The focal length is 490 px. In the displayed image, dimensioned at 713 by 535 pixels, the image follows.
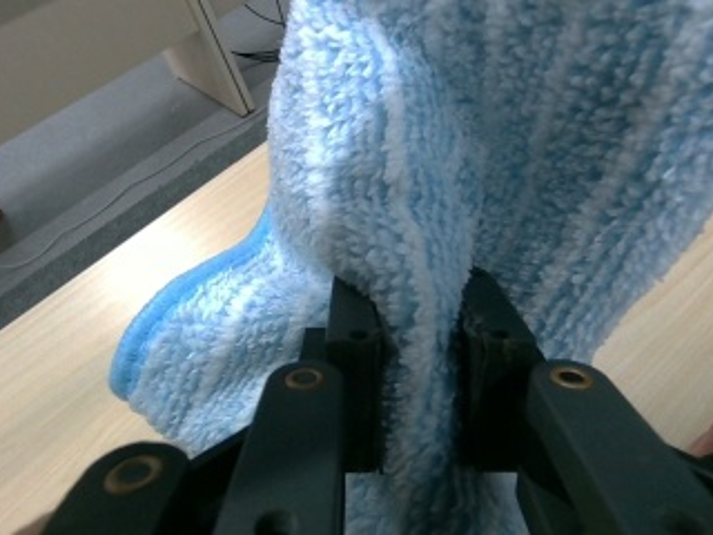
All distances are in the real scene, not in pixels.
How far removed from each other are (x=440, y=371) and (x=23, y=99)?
4.985ft

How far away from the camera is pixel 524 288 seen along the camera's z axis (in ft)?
0.33

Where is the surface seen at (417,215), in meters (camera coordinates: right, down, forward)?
(0.011, -0.009, 0.087)

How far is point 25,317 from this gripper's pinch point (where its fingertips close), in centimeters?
41.1

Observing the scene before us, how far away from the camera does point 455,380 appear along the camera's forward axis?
0.09 meters

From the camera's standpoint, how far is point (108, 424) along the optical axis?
323mm

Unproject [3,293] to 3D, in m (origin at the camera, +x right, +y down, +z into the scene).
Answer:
(-1.003, 0.073, 1.393)

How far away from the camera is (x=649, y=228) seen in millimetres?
87

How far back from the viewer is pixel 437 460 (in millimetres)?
83

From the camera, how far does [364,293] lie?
0.295 ft

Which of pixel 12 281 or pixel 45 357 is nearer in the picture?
pixel 45 357

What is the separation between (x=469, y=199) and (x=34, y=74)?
1.50m

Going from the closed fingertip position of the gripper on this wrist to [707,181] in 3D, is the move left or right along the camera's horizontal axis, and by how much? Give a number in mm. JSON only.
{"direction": "right", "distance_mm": 48}

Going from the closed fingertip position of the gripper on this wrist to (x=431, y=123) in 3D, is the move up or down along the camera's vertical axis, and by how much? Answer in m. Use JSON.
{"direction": "up", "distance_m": 0.034}

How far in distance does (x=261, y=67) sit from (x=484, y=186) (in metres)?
1.98

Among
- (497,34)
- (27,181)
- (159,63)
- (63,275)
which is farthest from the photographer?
(159,63)

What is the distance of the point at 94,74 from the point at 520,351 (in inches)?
61.20

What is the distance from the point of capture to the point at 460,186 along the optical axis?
92mm

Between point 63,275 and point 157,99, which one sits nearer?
point 63,275

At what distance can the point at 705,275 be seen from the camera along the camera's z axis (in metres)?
0.29

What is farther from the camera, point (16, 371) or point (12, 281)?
point (12, 281)

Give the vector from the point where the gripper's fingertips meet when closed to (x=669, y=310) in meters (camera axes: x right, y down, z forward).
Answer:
(0.175, 0.018, 0.170)

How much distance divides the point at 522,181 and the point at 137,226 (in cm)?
152.5

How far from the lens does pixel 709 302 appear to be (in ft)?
0.92

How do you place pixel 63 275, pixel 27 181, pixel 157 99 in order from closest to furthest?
1. pixel 63 275
2. pixel 27 181
3. pixel 157 99

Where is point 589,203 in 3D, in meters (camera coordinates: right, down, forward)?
(0.044, -0.012, 0.089)
